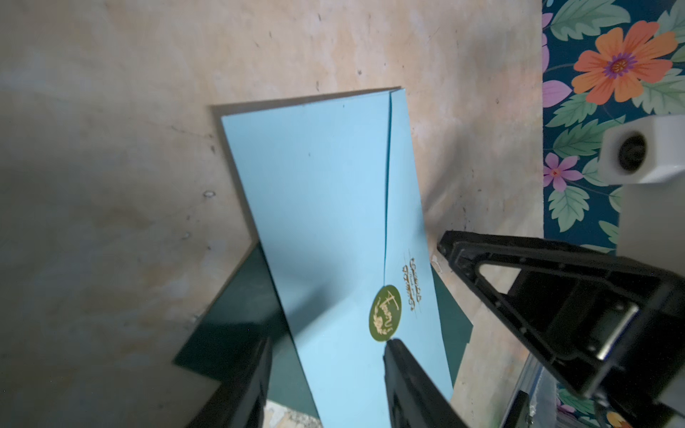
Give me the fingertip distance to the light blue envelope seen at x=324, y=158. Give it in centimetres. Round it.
8cm
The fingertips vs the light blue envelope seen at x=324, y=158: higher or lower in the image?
lower
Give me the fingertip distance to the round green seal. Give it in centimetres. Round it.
5cm
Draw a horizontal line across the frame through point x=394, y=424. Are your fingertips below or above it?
above
